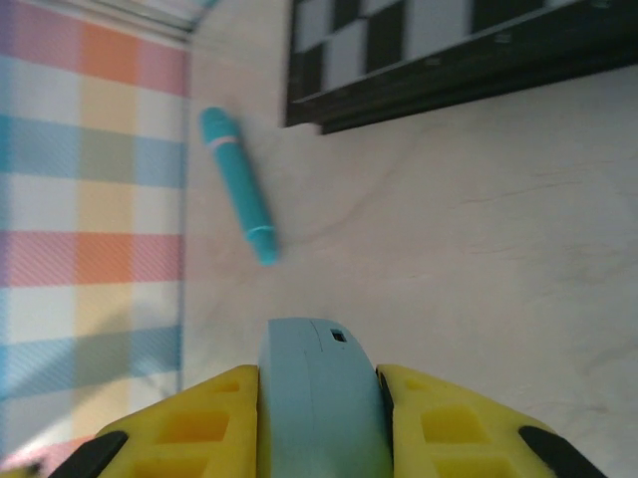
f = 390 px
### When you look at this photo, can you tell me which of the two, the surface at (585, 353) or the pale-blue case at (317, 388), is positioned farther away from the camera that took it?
The surface at (585, 353).

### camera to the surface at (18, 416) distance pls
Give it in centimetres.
~60.6 cm.

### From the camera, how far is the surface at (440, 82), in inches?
~8.8 in.

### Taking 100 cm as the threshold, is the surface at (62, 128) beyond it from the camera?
No.

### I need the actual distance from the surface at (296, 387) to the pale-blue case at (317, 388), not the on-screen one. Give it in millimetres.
~4 mm.

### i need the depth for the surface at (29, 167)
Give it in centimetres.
~60.6 cm.

